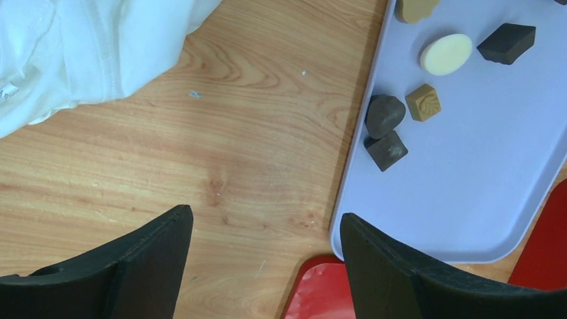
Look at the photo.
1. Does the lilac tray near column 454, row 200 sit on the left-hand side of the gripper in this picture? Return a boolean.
False
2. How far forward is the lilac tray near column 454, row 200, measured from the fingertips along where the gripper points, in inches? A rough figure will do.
4
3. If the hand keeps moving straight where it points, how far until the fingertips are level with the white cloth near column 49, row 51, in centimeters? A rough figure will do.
7
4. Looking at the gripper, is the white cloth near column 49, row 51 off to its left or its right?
left
